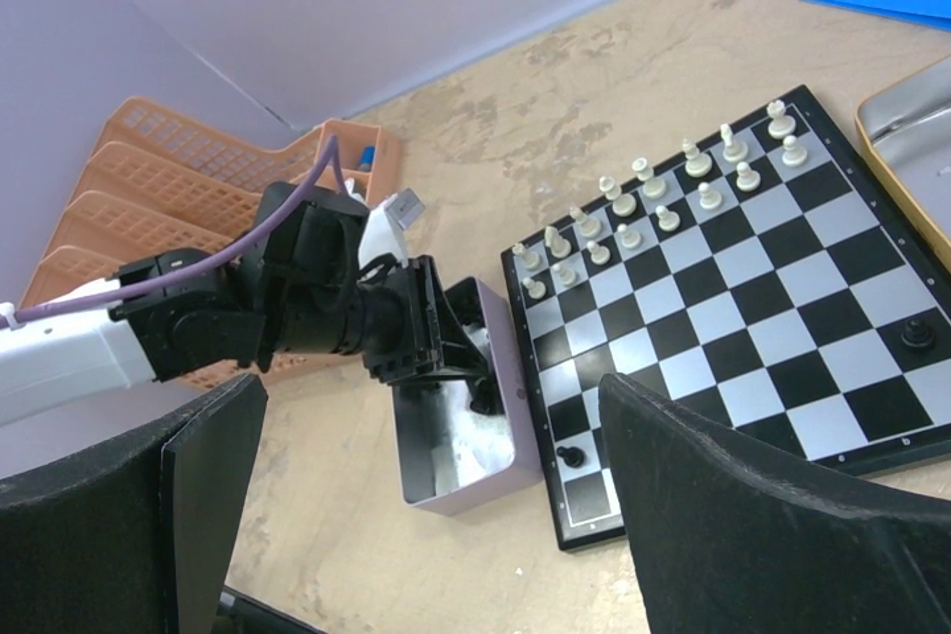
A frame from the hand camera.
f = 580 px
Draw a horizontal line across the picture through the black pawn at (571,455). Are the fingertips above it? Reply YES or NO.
YES
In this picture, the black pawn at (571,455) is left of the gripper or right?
right
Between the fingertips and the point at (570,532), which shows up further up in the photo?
the fingertips
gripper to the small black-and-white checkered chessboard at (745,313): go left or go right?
right
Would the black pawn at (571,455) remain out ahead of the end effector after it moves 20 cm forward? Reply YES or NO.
NO
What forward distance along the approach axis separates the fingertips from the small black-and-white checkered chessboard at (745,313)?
7 in
